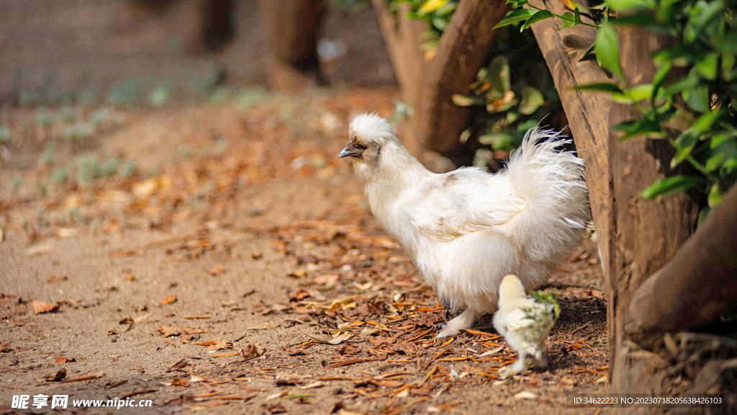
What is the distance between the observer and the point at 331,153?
21.3 feet

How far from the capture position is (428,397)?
2256mm

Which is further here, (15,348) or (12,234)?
(12,234)

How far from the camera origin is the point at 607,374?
2309 mm

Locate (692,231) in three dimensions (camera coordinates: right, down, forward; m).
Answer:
(1.20, 0.09, 1.90)

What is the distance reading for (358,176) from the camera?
3.38m

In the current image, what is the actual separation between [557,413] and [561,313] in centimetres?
112

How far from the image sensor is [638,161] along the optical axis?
1.90 m

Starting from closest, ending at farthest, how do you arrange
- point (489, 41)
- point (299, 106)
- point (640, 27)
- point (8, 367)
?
point (640, 27) → point (8, 367) → point (489, 41) → point (299, 106)

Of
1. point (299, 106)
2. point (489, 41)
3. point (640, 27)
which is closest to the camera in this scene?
point (640, 27)

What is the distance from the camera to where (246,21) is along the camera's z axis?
1337 centimetres

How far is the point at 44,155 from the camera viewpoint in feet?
20.1

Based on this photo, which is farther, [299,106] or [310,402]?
[299,106]

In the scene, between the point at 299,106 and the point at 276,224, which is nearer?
the point at 276,224

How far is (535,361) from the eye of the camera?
2.39 meters

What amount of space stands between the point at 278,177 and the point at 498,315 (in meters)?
4.08

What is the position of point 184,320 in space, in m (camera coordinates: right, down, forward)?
(-1.22, 0.74, 3.38)

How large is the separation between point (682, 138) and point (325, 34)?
11.6m

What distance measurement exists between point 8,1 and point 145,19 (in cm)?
375

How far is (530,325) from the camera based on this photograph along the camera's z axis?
222 cm

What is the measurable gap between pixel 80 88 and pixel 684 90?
10.0 meters

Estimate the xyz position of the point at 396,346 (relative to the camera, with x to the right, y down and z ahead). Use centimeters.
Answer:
(15, 77, 284)

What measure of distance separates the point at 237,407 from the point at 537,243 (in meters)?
1.69
